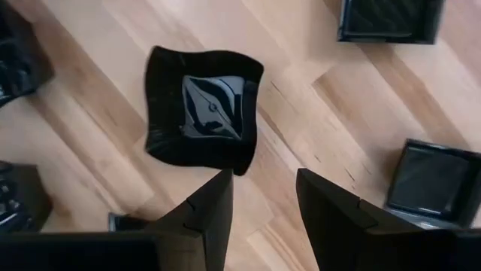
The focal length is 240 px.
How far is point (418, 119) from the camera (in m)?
0.18
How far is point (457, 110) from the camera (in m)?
0.18
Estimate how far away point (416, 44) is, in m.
0.17
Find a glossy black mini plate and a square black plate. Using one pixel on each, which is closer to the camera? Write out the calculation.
Glossy black mini plate: at (201, 83), depth: about 20.8 cm
Square black plate: at (378, 21), depth: about 16.5 cm
Compare the depths: 16.5 < 20.8
Answer: square black plate
